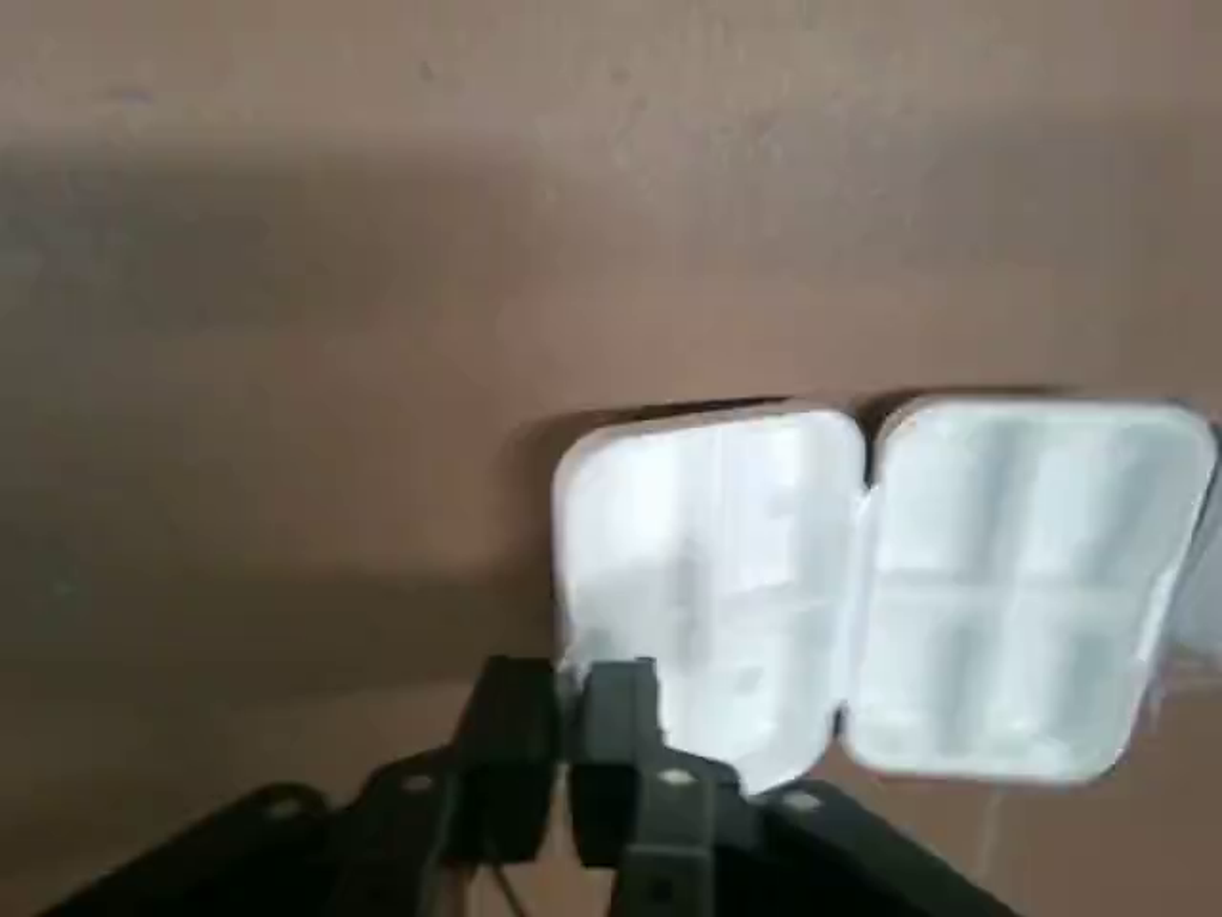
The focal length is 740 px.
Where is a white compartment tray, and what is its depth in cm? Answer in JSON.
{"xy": [969, 602], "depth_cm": 19.2}
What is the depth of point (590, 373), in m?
0.169
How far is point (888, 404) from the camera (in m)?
0.184
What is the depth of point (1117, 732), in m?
0.200
